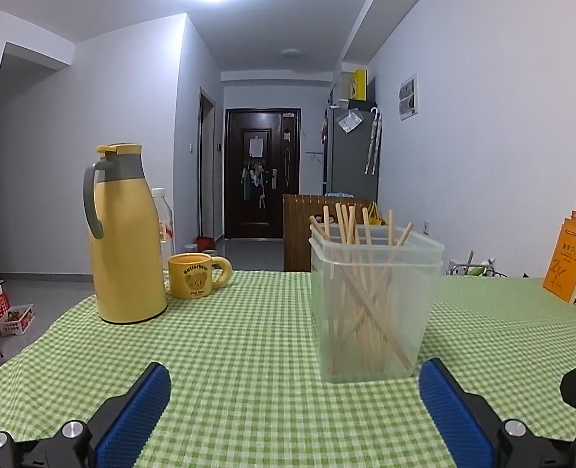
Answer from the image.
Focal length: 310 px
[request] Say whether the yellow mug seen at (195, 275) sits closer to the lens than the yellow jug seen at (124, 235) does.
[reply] no
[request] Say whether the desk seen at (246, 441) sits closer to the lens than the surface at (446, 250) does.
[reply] yes
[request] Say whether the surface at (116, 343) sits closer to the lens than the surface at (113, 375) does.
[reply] no
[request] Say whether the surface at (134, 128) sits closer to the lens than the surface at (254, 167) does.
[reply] yes
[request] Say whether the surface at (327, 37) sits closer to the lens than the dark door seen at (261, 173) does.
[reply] yes
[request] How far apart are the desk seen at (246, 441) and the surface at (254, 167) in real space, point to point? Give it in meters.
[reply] 4.79 m
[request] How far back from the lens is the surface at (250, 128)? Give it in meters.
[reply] 4.74 m
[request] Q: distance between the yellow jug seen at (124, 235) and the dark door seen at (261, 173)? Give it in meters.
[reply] 4.50 m
